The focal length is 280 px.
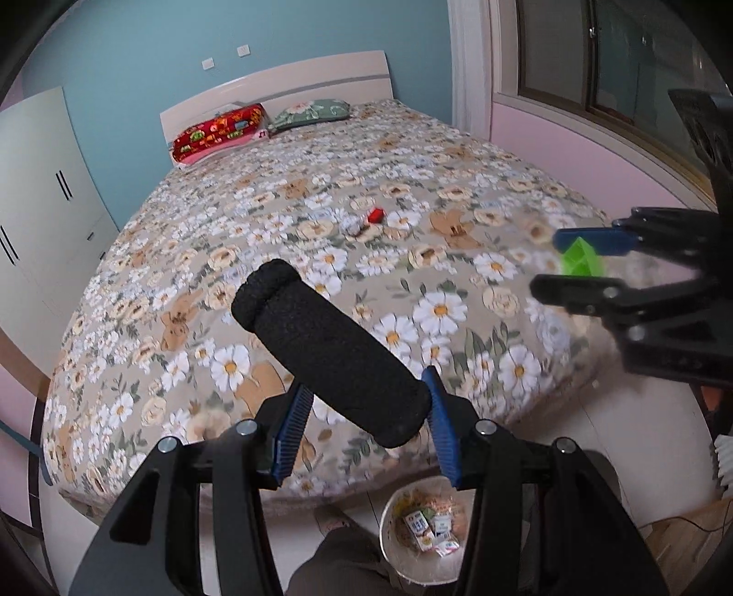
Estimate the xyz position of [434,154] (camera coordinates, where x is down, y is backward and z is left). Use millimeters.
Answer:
(-546, -895, -234)

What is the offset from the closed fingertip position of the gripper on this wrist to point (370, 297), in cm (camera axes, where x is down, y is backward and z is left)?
(-4.7, -33.2, 0.0)

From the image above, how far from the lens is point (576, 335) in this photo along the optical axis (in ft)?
1.21

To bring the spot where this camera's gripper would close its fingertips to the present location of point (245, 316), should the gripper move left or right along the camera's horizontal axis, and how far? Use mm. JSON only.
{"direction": "left", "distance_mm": 45}

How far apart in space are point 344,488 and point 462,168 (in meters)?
0.90

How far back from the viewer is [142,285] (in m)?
0.60

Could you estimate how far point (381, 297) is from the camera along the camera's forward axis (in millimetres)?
458

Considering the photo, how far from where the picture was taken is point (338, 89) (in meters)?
1.61

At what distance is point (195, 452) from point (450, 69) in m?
2.60

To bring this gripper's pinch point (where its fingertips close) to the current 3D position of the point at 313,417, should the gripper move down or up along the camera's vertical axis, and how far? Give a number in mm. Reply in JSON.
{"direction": "down", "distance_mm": 112}

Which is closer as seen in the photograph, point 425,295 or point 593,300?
point 593,300

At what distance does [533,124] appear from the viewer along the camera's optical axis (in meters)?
1.29

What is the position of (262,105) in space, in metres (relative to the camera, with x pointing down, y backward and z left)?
(-1.451, -1.550, 0.782)

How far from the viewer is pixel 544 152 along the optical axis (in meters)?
1.30

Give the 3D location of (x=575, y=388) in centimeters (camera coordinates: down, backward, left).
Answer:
(17.0, -44.1, -41.8)

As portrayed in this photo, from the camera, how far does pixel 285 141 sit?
133.0cm

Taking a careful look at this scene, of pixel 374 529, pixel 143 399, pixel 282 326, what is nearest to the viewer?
pixel 282 326

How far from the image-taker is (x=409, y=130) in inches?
46.07

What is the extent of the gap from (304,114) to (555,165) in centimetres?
159.0

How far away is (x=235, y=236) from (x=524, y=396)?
72.7 cm

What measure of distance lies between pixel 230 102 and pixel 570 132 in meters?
2.25

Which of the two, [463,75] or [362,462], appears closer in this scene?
[362,462]

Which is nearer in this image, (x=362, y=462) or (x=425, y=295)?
(x=362, y=462)

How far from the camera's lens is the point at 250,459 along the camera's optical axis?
64mm

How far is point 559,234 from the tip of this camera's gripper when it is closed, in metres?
0.15

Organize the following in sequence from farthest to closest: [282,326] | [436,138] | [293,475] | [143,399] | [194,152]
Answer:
[194,152] > [436,138] > [143,399] > [293,475] > [282,326]

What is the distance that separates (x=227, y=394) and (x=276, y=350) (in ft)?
1.13
